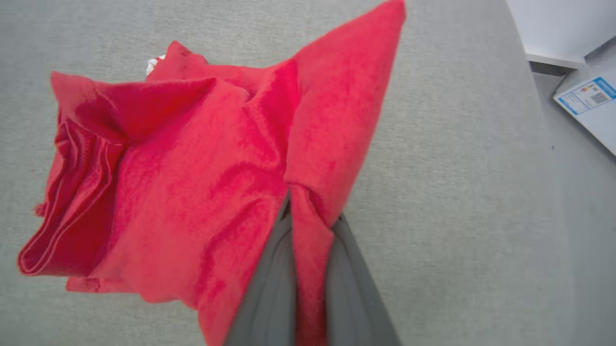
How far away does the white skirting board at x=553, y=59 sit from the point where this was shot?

It's 63.5 cm away.

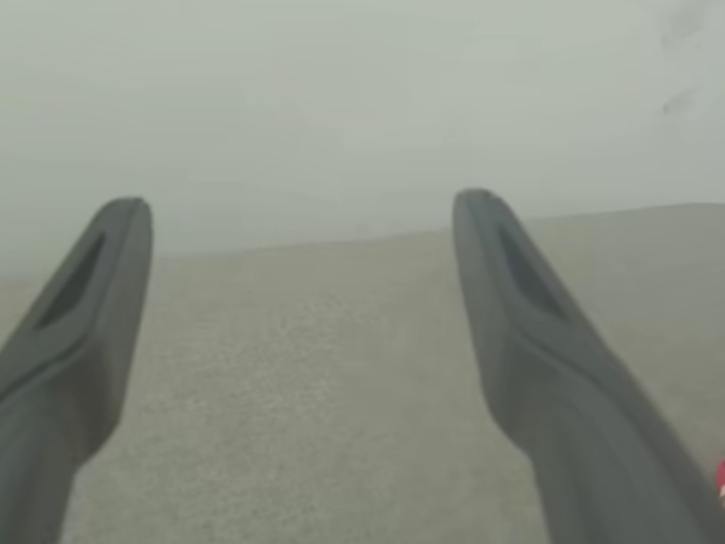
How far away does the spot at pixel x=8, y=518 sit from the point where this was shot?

It's 6.7 cm away.

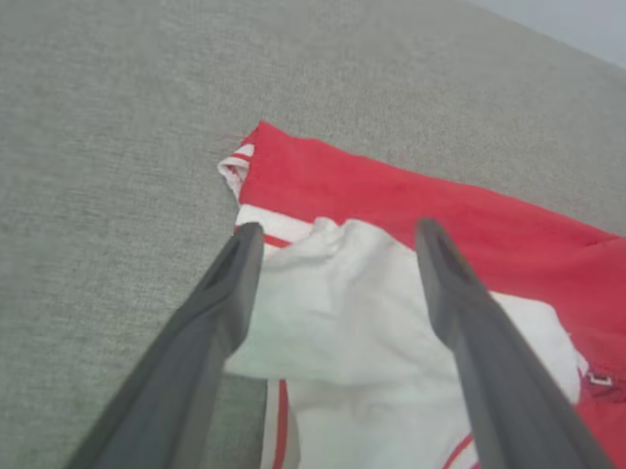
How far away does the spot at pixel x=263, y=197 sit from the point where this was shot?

It's 17.7 cm away.

